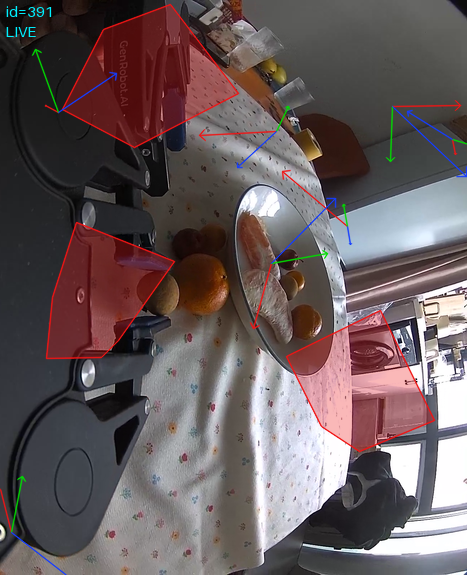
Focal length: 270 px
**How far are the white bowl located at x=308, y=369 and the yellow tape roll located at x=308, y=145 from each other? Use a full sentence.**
The white bowl located at x=308, y=369 and the yellow tape roll located at x=308, y=145 are 53.5 centimeters apart.

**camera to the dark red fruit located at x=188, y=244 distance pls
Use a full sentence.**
The depth of the dark red fruit located at x=188, y=244 is 19.8 centimeters.

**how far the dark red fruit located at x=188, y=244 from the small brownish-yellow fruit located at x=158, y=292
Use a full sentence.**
Measured in 3D, the distance from the dark red fruit located at x=188, y=244 to the small brownish-yellow fruit located at x=158, y=292 is 7.9 centimeters.

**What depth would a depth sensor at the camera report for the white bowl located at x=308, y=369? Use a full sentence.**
The white bowl located at x=308, y=369 appears at a camera distance of 25.1 centimeters.

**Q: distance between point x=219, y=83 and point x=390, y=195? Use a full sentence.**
The direct distance between point x=219, y=83 and point x=390, y=195 works out to 84.1 centimeters.

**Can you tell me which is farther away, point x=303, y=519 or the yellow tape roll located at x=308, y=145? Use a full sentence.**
Between point x=303, y=519 and the yellow tape roll located at x=308, y=145, the one lying at greater depth is the yellow tape roll located at x=308, y=145.

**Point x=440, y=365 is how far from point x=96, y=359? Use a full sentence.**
Point x=440, y=365 lies at a distance from point x=96, y=359 of about 288.0 centimeters.

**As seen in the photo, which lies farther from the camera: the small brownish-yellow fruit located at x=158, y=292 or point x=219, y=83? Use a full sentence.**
In this photo, of the small brownish-yellow fruit located at x=158, y=292 and point x=219, y=83, the more distant one is point x=219, y=83.

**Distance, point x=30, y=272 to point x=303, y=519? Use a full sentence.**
The Euclidean distance from point x=30, y=272 to point x=303, y=519 measures 38.6 centimeters.

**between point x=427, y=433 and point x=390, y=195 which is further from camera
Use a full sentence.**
Between point x=427, y=433 and point x=390, y=195, the object deeper in the scene is point x=427, y=433.

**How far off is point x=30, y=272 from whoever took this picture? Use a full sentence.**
From where the picture was taken, point x=30, y=272 is about 4.0 centimeters away.

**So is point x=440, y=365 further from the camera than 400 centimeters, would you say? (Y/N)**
N

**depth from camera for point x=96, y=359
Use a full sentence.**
The estimated depth of point x=96, y=359 from the camera is 6.1 centimeters.

